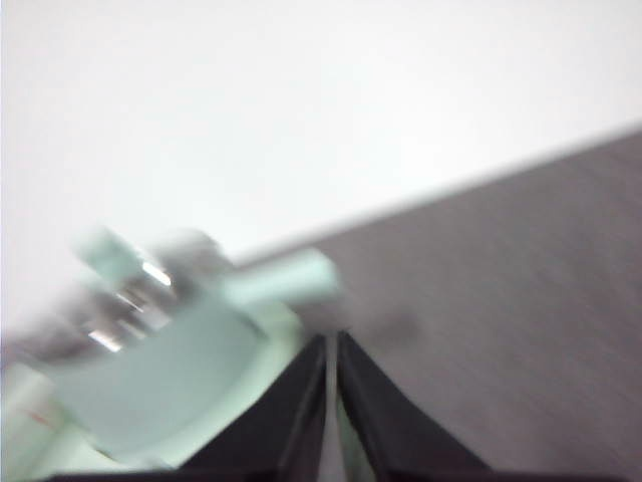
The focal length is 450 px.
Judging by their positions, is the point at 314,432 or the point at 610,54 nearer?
the point at 314,432

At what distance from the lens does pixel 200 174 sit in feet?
2.524

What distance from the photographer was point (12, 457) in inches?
12.80

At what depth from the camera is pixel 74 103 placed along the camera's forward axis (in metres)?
0.720

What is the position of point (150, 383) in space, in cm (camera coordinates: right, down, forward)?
(-11.9, 9.6, 30.4)

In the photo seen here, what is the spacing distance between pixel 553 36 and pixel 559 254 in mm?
348

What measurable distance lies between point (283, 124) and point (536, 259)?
435 mm

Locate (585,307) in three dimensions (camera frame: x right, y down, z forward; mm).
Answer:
(207, 55, 367)

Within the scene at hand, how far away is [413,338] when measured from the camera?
41.5 centimetres

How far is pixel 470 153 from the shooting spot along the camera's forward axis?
2.298 ft

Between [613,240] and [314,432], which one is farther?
[613,240]

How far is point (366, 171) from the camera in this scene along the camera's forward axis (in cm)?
73.9

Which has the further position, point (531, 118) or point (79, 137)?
point (79, 137)

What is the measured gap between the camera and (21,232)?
84.5cm

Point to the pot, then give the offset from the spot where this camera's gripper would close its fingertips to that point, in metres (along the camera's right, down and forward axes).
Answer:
(159, 373), offset (-0.114, 0.060, 0.182)

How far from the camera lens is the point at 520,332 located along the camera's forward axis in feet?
1.212

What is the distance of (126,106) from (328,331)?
0.502 meters

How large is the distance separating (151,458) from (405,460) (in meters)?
0.294
